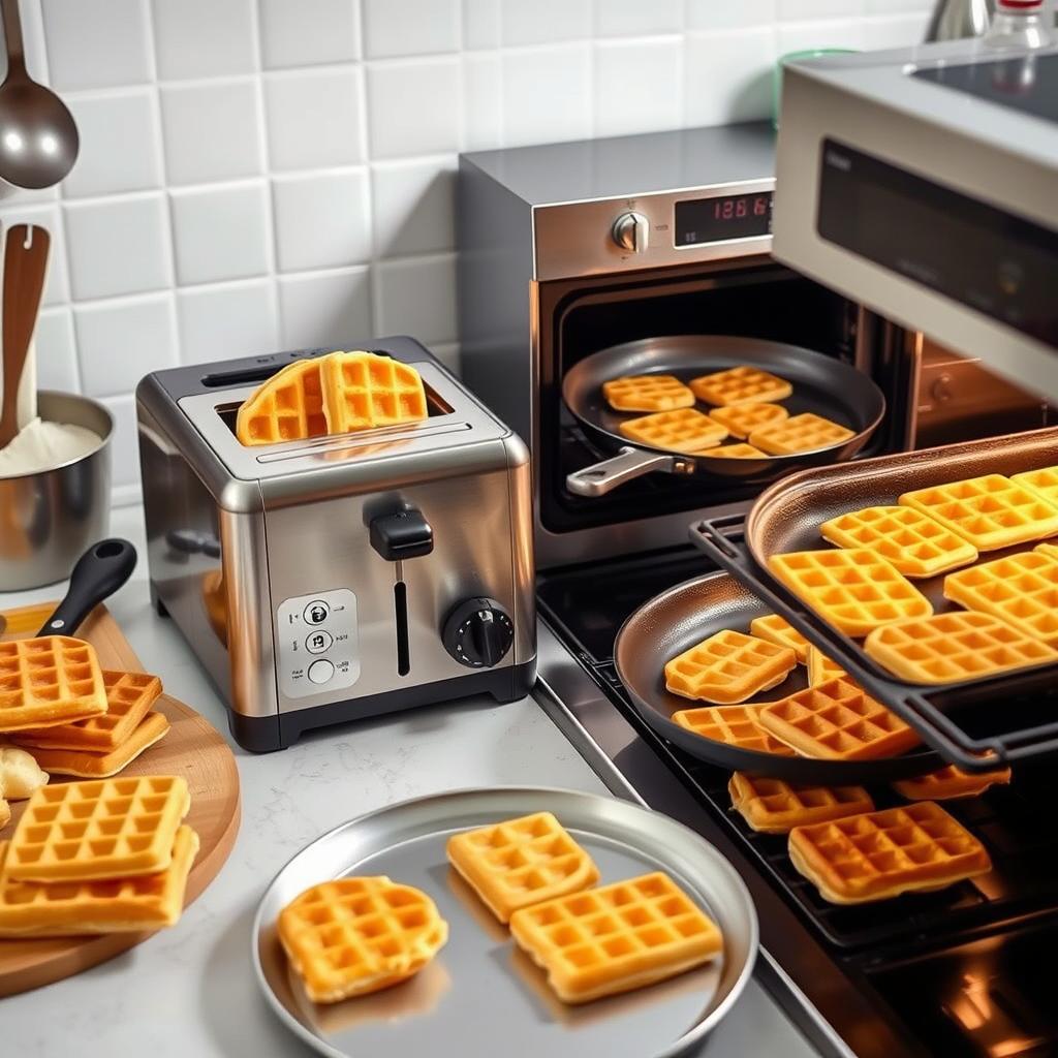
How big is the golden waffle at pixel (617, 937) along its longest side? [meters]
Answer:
0.1 m
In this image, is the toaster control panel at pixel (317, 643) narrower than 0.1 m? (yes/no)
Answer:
yes
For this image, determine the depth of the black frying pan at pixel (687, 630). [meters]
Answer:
1.7 m
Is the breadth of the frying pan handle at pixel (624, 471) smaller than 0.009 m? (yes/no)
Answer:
no
